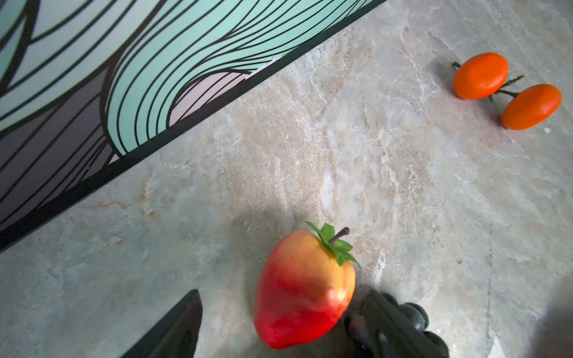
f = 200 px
Quick one: depth of point 322,27?
10.7 inches
Distance, point 322,27 to point 115,86?
9.9 inches
camera to point 325,147 longer than camera to point 472,103? Return a boolean.
false
Please report the distance between the lens and point 363,48.
9.8 inches
How far is point 359,111 from me, looking through this camera?
8.7 inches
From the camera's point of view, is point 115,86 more than 3 inches away? Return a boolean.
true
